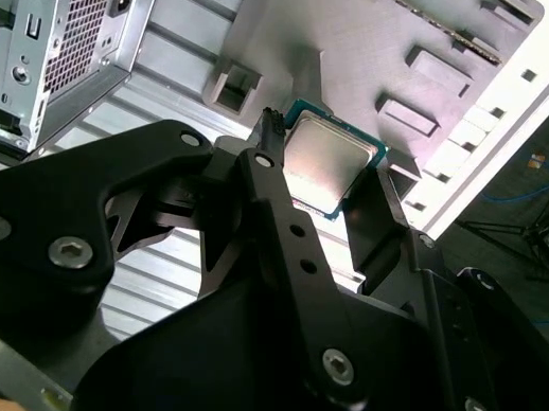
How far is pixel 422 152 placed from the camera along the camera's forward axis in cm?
39.6

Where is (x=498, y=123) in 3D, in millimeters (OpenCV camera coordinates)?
(210, -77, 380)

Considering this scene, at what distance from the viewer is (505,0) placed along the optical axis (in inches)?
11.65

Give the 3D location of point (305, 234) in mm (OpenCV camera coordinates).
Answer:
(7, 6, 91)

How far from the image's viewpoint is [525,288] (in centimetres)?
159.8

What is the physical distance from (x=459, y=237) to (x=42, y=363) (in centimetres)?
157.0

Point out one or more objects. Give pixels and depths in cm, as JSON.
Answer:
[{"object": "tray", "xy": [313, 23], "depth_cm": 33.7}, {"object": "cpu", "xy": [332, 157], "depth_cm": 15.3}]

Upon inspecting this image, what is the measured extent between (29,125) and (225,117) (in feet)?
0.65

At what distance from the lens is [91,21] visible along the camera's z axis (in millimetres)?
274

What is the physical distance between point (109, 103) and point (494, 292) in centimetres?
37.5

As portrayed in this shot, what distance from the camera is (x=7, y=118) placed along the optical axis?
0.23 metres

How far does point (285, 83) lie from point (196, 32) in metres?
0.09

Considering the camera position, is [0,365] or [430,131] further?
[430,131]

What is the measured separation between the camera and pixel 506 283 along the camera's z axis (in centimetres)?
158.4

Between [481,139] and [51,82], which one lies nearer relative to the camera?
[51,82]

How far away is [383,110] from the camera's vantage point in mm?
360

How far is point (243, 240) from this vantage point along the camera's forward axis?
9.9 cm

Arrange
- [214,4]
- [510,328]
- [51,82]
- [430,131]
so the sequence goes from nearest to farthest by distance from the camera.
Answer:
1. [510,328]
2. [51,82]
3. [214,4]
4. [430,131]
